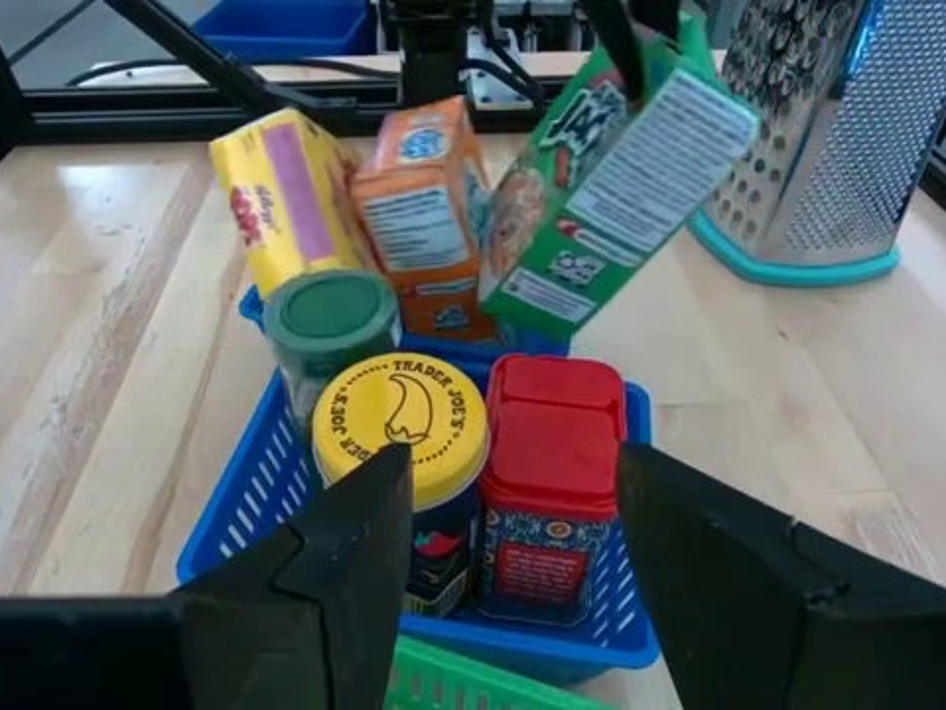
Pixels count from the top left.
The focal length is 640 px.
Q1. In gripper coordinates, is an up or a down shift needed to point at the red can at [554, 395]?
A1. Down.

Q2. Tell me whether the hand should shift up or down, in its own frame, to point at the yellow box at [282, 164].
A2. Up.

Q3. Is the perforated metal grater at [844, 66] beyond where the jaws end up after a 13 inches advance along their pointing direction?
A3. No.

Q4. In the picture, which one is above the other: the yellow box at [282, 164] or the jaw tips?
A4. The yellow box at [282, 164].

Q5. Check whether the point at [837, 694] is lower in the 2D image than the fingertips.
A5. Yes.

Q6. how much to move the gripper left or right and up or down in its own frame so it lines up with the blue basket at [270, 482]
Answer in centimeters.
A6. Left by 8.1 centimeters, down by 7.6 centimeters.

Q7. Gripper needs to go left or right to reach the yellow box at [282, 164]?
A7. Left.

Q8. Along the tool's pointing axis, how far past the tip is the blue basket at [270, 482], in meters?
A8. 0.121 meters.

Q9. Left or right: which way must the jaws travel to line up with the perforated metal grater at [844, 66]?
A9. Right.

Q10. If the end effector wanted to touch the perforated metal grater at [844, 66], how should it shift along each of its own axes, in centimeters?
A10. Right by 18.7 centimeters, up by 8.4 centimeters, forward by 25.4 centimeters.

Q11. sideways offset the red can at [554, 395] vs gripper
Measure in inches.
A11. Right by 1.0 inches.

